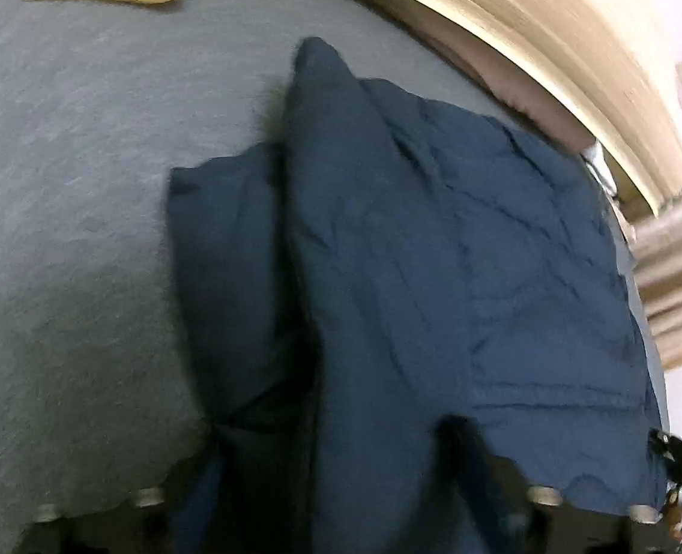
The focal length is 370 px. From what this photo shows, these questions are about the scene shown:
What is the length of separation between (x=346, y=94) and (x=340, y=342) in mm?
105

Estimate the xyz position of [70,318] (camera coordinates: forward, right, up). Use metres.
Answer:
(0.076, -0.071, -0.008)

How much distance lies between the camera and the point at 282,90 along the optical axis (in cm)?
17.6

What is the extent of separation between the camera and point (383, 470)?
8.7cm

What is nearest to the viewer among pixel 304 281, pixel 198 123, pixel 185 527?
pixel 185 527

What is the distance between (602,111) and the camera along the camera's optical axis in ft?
1.388

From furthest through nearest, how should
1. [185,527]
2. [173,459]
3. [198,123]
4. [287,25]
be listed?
[287,25]
[198,123]
[173,459]
[185,527]

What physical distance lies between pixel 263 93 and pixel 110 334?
13.7 cm

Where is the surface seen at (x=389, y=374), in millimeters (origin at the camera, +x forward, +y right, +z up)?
(102, 14, -28)

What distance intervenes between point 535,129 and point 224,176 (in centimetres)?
65.8

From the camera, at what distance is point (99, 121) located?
10.7 centimetres

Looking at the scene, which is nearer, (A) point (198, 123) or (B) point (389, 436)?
(B) point (389, 436)

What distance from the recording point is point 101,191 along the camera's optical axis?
9.6 cm

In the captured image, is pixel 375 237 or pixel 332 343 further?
pixel 375 237

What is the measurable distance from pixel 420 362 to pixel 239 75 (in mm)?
160

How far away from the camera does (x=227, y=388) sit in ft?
0.301

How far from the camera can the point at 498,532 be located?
0.061 m

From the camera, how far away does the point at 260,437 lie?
8.7cm

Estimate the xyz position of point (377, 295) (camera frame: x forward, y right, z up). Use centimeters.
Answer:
(11.0, 1.1, -0.5)

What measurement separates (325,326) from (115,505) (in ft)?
0.240

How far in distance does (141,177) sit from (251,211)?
0.041 metres

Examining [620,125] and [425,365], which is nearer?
[425,365]

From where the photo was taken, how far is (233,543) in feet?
0.244
